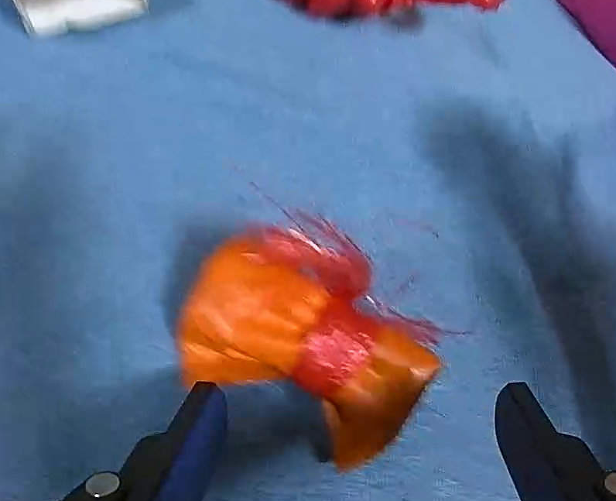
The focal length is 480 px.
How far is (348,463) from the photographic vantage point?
0.123 meters

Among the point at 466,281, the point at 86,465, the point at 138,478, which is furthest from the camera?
the point at 466,281

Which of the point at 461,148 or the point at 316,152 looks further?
the point at 461,148

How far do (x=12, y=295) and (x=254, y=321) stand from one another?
7.0 cm

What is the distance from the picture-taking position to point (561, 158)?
9.31 inches

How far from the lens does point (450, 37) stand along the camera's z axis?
10.23 inches

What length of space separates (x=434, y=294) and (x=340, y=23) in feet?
0.491

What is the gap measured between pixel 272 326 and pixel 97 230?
61 mm

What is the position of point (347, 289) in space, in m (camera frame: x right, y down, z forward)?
(0.012, 0.012, 0.143)

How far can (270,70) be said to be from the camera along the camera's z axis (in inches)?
7.50

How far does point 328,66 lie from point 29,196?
13.7 cm

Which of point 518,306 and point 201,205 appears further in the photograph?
point 518,306

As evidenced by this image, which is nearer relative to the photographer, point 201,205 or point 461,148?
point 201,205

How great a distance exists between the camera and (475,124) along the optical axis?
0.723ft

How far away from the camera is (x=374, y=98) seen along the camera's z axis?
8.02 inches

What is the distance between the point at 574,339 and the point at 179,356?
0.157 m

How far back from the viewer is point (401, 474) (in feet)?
0.424

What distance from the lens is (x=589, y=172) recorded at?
0.243 m

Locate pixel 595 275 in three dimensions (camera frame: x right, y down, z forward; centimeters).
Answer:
(14.0, 1.1, 20.2)

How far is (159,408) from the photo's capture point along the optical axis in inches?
4.63

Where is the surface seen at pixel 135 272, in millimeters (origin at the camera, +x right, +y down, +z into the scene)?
(-50, 6, 132)

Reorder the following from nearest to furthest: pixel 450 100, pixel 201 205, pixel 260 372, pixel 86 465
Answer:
pixel 86 465
pixel 260 372
pixel 201 205
pixel 450 100
